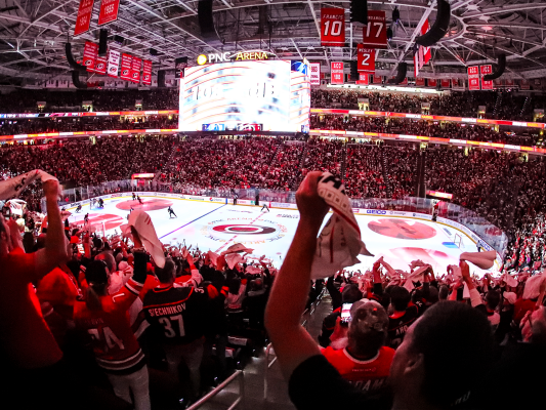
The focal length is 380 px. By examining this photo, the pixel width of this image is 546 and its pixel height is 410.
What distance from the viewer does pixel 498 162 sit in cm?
3778

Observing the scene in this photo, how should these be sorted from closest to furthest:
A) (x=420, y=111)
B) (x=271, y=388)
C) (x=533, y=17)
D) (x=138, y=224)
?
(x=138, y=224) < (x=271, y=388) < (x=533, y=17) < (x=420, y=111)

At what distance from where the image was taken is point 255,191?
36.1 metres

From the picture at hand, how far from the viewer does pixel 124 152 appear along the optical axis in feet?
163

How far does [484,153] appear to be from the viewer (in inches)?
1646

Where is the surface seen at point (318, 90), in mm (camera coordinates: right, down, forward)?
(6330, -16065, 52884)

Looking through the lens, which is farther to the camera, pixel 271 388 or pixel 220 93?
pixel 220 93

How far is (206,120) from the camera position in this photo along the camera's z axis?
2893cm

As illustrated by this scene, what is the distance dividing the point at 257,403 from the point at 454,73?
4618 cm

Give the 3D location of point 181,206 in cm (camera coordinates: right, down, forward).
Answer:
(-858, 15, 3519)

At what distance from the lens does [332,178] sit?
4.74 ft

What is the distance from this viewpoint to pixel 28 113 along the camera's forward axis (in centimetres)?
4902

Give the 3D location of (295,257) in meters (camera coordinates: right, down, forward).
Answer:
(0.09, 0.20, 1.45)

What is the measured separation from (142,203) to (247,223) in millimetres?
13038

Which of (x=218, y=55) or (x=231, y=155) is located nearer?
(x=218, y=55)

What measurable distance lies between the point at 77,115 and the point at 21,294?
5900 cm

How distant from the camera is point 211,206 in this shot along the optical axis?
117ft

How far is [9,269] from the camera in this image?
2.69m

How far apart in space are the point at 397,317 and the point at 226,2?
24434 millimetres

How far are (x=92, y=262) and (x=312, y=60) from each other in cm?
4318

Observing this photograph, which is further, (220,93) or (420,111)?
(420,111)

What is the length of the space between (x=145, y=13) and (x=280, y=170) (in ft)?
66.3

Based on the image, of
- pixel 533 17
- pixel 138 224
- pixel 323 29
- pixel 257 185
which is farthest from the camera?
pixel 257 185
